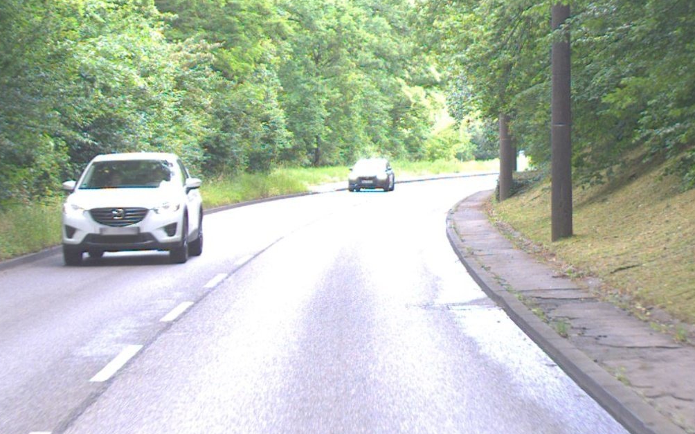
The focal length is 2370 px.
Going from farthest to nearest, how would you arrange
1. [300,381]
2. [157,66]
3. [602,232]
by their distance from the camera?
[157,66] → [602,232] → [300,381]

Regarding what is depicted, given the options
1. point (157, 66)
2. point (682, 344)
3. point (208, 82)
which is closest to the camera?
point (682, 344)

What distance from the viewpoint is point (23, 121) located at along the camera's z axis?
39561 mm

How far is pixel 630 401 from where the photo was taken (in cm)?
1424

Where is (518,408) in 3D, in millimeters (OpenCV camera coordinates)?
(1068, 1180, 14773)

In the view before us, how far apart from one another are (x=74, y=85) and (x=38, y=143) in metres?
5.05

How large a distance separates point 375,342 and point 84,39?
30509 millimetres

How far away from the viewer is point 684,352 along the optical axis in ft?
56.5

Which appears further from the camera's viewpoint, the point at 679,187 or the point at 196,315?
the point at 679,187

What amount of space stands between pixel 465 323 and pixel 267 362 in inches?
181

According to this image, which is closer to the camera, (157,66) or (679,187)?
(679,187)

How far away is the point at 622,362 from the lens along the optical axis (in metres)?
16.8

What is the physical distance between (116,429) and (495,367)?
15.3 feet

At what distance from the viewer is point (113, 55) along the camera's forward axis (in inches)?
2055

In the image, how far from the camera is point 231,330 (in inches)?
833

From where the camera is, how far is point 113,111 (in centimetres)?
5499

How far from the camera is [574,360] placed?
17.6 meters

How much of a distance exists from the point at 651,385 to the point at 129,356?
16.9 ft

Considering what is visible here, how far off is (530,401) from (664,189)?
83.0 ft

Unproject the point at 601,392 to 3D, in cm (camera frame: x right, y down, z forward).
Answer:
(166, 114, 1553)

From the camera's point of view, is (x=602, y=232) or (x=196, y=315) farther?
(x=602, y=232)

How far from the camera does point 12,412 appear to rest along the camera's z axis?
1454 cm

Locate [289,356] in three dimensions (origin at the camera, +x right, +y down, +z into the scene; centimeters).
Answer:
(-45, 108, 1849)
